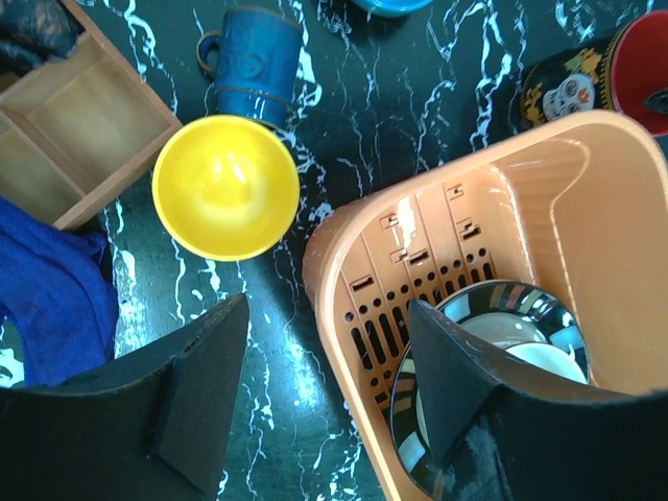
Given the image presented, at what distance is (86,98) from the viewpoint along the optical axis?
329mm

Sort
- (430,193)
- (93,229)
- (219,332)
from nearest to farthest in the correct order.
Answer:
1. (219,332)
2. (93,229)
3. (430,193)

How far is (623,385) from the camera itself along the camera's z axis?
0.40m

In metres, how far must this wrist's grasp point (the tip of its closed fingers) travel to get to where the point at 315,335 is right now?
0.27

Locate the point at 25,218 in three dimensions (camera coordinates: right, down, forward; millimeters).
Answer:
(-216, -25, 280)

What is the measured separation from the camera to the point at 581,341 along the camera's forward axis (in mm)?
407

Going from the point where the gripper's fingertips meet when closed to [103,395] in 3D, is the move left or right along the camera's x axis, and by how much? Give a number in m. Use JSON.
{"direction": "left", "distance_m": 0.030}

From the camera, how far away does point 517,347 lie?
13.05 inches

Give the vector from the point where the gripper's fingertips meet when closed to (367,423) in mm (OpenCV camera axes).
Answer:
(22, 85, 102)

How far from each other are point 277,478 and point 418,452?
0.15 meters

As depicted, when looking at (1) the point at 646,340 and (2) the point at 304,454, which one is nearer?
(1) the point at 646,340

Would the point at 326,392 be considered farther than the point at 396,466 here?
Yes

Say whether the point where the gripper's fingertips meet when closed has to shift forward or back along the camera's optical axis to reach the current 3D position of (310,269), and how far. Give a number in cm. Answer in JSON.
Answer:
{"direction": "forward", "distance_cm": 17.6}

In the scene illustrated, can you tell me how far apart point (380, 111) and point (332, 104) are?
4.9 cm

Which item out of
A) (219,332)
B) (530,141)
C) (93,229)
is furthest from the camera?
(93,229)

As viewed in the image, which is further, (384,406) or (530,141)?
(384,406)

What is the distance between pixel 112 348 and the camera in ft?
1.19

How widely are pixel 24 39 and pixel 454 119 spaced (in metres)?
0.36

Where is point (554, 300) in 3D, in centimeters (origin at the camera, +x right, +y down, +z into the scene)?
(21.5, 4.5, 39.6)

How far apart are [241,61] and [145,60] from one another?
3.90 inches

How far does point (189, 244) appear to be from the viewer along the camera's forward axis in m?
0.31

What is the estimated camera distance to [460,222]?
417 millimetres

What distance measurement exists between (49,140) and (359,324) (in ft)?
1.02

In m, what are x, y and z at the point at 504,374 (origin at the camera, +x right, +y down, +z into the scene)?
(0.033, 0.023, 0.079)

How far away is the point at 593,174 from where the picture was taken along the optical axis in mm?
333

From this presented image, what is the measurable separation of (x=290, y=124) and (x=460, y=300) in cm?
22.5

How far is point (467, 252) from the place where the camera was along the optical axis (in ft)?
1.40
